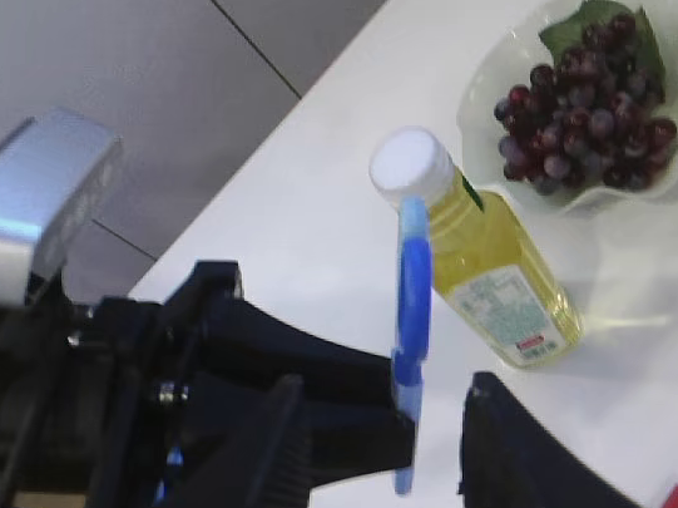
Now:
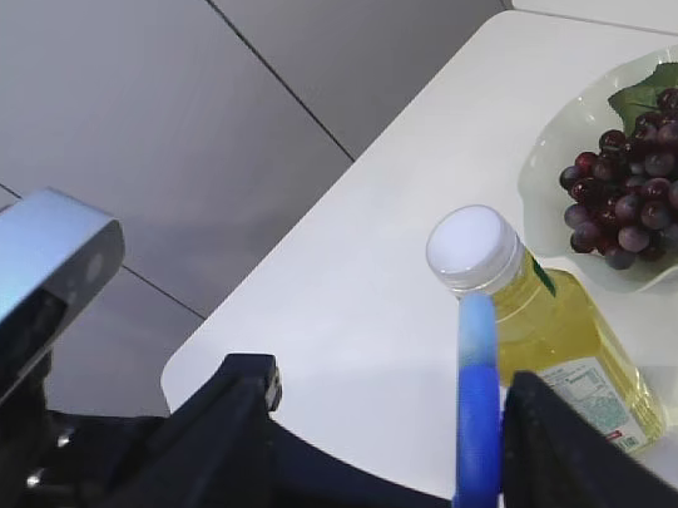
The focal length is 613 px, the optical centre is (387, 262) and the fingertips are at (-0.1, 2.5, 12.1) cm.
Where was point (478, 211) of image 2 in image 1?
[415, 133]
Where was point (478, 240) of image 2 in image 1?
[414, 158]
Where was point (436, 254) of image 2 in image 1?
[378, 171]
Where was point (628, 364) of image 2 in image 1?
[550, 277]
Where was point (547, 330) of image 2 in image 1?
[476, 242]
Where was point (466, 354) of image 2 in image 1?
[405, 235]
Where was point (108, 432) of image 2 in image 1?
[127, 306]
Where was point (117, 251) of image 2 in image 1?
[119, 164]
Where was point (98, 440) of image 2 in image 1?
[122, 311]
